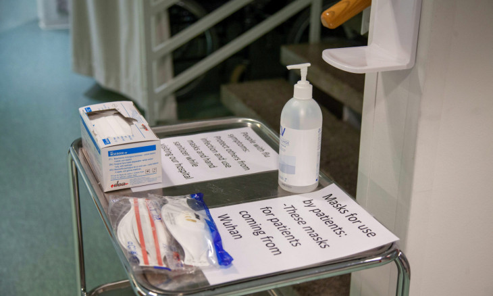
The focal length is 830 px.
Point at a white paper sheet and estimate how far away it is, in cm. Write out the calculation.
Position in the image: (294, 232)
Opposite edges: (223, 243), (379, 223)
Apparent span = sqrt((379 - 223)**2 + (243 - 223)**2) = 157 px
Physical span ~ 25.8 cm
Distance from the camera = focal length * physical span / apparent span = 830 * 25.8 / 157 = 136.4 cm
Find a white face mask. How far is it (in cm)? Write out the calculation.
Position in the image: (144, 234)
Opposite edges: (132, 198), (154, 266)
Apparent span = sqrt((154 - 132)**2 + (266 - 198)**2) = 71 px
Physical span ~ 11.2 cm
Distance from the camera = focal length * physical span / apparent span = 830 * 11.2 / 71 = 130.9 cm
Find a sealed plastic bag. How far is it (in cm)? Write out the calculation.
Position in the image: (167, 232)
Opposite edges: (109, 216), (231, 258)
Apparent span = sqrt((231 - 109)**2 + (258 - 216)**2) = 129 px
Physical span ~ 20.2 cm
Distance from the camera = focal length * physical span / apparent span = 830 * 20.2 / 129 = 130.0 cm
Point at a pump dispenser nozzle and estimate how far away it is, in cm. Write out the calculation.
Position in the image: (302, 83)
Opposite edges: (300, 63), (304, 99)
Apparent span = sqrt((304 - 300)**2 + (99 - 63)**2) = 36 px
Physical span ~ 6.0 cm
Distance from the camera = focal length * physical span / apparent span = 830 * 6.0 / 36 = 138.3 cm
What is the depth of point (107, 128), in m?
1.489
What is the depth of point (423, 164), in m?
1.493
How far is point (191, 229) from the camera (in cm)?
131.7
